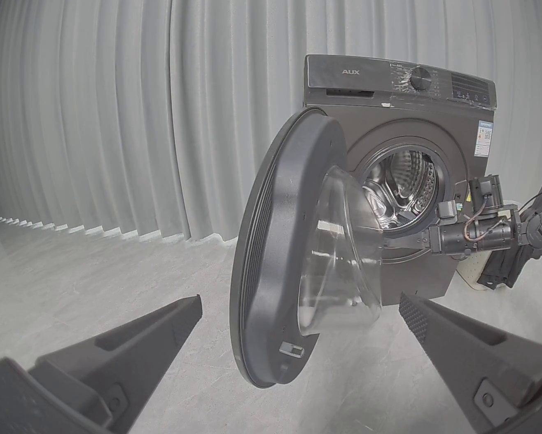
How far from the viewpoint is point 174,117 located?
954 mm

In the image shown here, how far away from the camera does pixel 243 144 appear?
102.5cm

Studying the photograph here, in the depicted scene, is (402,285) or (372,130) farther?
(402,285)

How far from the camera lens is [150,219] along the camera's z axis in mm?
1261

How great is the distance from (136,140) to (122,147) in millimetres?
100

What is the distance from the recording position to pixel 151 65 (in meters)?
0.860

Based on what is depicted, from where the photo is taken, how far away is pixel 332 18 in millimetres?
699

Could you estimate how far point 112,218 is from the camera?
4.297 ft

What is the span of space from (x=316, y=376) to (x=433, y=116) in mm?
816

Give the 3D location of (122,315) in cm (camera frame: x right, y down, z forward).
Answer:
(-62.5, 42.3, 77.8)

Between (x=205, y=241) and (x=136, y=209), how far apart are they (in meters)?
0.474

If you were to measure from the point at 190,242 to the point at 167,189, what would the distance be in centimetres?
34.1

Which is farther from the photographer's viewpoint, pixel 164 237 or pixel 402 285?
pixel 164 237

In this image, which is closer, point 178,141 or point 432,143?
point 432,143

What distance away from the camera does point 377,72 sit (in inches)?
16.05

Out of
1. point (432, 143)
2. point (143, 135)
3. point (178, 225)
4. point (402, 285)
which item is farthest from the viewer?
point (178, 225)

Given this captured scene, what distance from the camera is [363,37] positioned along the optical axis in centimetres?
74.5

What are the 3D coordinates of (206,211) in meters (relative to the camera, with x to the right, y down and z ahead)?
(-0.370, -0.029, 1.223)

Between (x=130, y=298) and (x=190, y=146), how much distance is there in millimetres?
783

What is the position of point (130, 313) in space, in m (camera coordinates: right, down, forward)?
(-0.591, 0.415, 0.793)

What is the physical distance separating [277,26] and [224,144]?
25.15 inches

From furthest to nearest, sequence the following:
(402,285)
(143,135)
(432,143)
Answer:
1. (143,135)
2. (402,285)
3. (432,143)

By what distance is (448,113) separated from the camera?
16.44 inches
